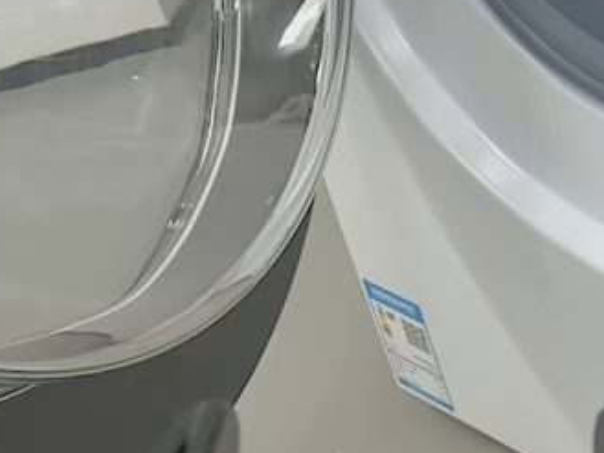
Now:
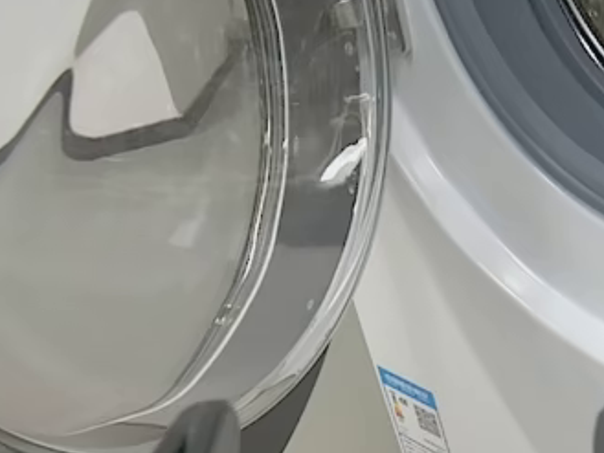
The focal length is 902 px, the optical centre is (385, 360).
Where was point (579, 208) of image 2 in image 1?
[569, 92]
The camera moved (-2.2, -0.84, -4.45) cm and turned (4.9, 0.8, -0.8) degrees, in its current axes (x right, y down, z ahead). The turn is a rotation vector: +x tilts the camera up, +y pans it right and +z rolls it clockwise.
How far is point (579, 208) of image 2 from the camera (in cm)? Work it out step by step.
Match in image 1: (569, 92)
Lens distortion: small
Corrected for the turn = (569, 92) rotated by (-4.9, -0.8, 0.8) degrees = (555, 177)
Disparity in y = 177 − 208 = -31 px
Pixels from centre = 177 − 360 = -183 px
Depth = (focal length × move down − pixels from centre × move ahead) ÷ disparity = (902 × (-0.84) − (-183) × (-4.45)) ÷ (-31) = (-757.68 − 814.35) ÷ (-31) = -1572.03 ÷ (-31) = 50.7 cm
